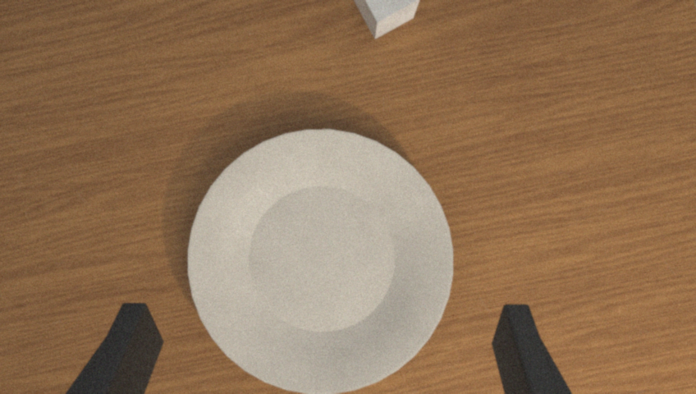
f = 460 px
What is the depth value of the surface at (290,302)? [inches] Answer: 17.5 inches.
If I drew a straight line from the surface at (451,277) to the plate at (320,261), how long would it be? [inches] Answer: 4.9 inches.
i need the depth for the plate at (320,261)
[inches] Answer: 17.5 inches.
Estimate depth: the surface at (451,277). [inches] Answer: 16.6 inches.
